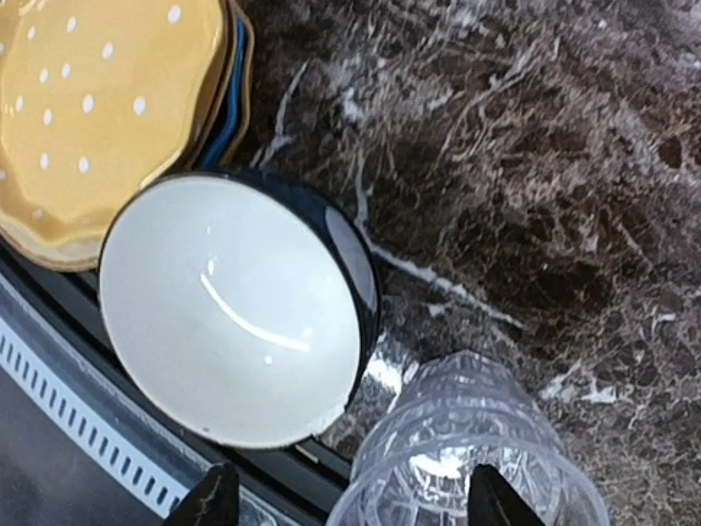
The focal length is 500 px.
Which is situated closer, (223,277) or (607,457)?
(223,277)

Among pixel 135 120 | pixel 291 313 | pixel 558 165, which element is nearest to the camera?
pixel 291 313

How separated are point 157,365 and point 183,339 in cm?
1.8

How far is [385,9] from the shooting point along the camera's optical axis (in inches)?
9.77

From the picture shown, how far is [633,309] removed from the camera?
0.233m

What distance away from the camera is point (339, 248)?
0.530 ft

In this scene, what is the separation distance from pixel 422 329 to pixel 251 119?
14.9cm

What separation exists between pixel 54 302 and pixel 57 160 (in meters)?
0.122

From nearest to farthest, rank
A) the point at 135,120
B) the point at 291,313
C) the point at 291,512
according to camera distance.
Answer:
the point at 291,313 → the point at 135,120 → the point at 291,512

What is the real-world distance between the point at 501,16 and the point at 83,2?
0.233 metres

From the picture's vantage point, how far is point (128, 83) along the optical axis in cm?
21.6

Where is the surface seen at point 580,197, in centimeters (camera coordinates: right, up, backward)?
(11.8, 3.3, -23.5)

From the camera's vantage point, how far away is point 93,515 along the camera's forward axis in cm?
31.8

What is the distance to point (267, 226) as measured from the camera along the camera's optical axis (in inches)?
6.30

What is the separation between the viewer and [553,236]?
240mm

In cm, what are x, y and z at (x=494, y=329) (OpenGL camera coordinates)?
(7.5, -3.5, -25.0)

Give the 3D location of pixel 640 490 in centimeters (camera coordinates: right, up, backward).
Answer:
(16.9, -13.5, -23.7)

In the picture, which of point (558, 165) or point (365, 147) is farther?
point (365, 147)

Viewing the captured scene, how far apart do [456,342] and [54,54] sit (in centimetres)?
27.7

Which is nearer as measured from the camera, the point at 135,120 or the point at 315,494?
the point at 135,120

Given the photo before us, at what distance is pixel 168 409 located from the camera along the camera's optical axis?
19.6 cm

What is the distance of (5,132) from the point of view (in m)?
0.248
